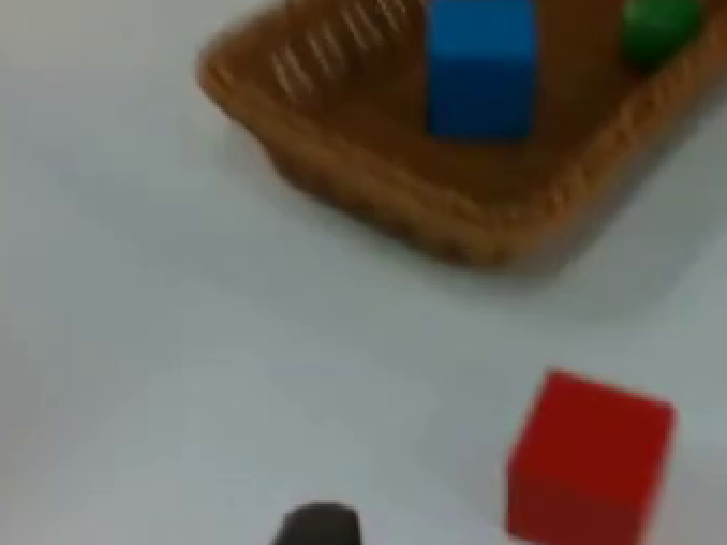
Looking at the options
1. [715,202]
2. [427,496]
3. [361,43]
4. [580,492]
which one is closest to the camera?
[580,492]

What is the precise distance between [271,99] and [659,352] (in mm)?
202

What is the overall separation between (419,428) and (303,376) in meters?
0.056

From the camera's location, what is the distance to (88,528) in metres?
0.501

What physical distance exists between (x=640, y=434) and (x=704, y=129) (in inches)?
9.41

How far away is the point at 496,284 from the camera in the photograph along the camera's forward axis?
578 millimetres

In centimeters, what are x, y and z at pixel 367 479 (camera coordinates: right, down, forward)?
(0.2, 8.0, 50.8)

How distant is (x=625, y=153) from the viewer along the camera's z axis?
0.556m

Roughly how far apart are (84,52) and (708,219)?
1.134 ft

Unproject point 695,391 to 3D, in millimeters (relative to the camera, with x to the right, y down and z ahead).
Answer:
(135, 49, 529)

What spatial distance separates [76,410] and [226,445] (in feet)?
0.215

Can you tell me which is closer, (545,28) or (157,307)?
(157,307)

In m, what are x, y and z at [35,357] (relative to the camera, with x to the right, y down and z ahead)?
(-0.139, 0.036, 0.563)

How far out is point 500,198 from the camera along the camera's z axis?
0.597 metres

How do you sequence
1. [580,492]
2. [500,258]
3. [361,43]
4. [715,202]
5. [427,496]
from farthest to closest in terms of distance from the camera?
[361,43]
[715,202]
[500,258]
[427,496]
[580,492]

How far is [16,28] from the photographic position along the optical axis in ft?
2.413

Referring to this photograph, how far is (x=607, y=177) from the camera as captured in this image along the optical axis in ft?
1.800

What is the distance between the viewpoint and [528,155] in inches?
24.29

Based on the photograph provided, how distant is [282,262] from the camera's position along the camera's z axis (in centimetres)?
59.5

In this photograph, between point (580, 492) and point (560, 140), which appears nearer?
point (580, 492)

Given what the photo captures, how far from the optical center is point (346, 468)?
513 mm

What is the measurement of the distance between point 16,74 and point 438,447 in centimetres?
33.4

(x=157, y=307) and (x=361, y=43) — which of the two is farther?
(x=361, y=43)
